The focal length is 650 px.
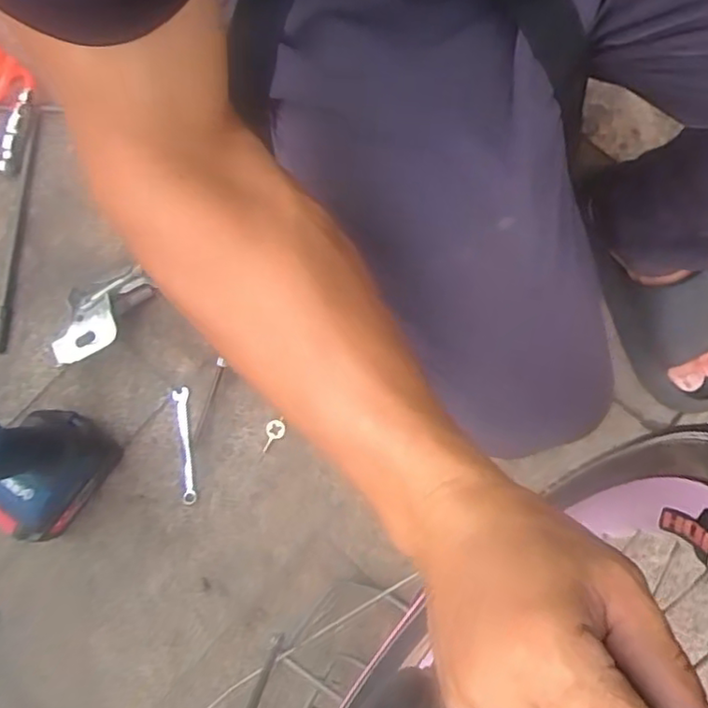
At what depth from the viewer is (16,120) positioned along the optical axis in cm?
67.8

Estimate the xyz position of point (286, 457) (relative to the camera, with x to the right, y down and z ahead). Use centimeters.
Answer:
(-6.6, 10.1, 63.0)

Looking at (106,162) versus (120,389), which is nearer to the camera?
(106,162)

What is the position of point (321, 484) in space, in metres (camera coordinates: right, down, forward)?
(-0.031, 0.126, 0.622)

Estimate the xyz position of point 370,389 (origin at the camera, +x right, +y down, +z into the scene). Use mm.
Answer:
(7, 15, 261)

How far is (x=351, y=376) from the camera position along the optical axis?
0.265 m

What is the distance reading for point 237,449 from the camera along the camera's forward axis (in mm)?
630

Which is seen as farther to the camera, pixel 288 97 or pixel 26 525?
pixel 26 525

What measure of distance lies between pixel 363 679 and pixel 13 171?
1.961ft

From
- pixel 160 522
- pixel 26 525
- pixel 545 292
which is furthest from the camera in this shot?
pixel 160 522

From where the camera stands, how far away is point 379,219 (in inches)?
15.42

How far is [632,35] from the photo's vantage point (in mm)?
362

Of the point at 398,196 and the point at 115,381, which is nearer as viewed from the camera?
the point at 398,196

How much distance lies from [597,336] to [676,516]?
131mm

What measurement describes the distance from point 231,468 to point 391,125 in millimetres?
374

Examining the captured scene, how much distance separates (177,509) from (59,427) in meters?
0.140

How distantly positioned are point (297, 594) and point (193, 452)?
6.61 inches

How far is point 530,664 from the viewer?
189 millimetres

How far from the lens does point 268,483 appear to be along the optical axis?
62.7cm

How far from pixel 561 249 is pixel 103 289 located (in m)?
0.442

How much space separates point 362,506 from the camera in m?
0.620

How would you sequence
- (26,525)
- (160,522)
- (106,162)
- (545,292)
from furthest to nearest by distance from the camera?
(160,522) → (26,525) → (545,292) → (106,162)

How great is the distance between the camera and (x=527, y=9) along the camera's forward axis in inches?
14.13
